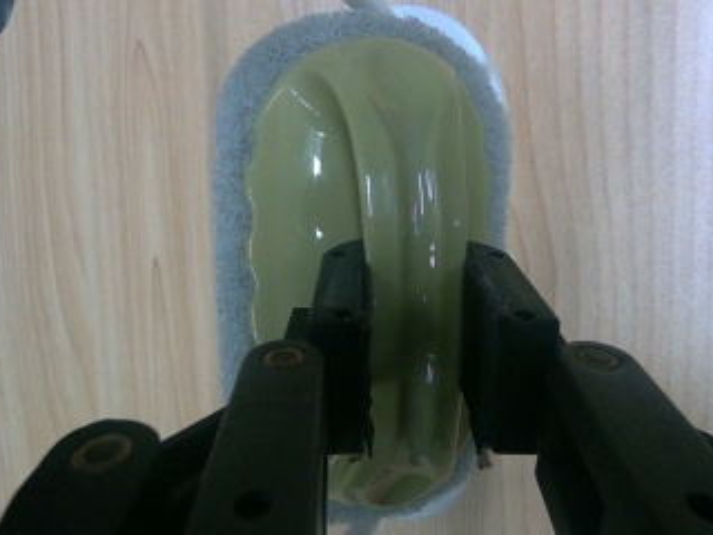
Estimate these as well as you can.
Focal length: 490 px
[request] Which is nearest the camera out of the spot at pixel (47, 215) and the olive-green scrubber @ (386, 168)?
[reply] olive-green scrubber @ (386, 168)
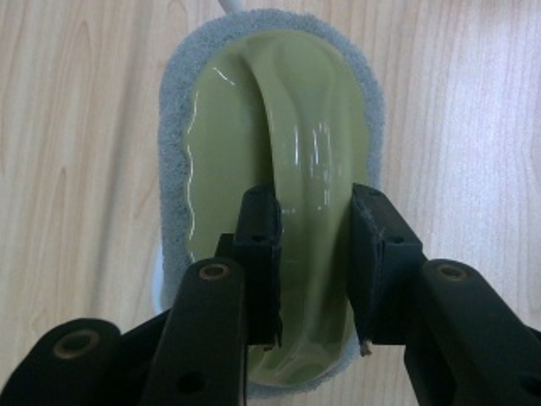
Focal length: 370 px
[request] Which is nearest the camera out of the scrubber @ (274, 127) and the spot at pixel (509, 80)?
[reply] scrubber @ (274, 127)
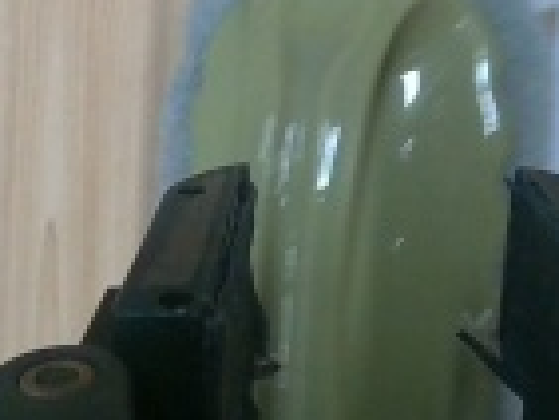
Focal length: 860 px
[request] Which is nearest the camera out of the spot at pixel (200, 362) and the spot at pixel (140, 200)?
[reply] spot at pixel (200, 362)
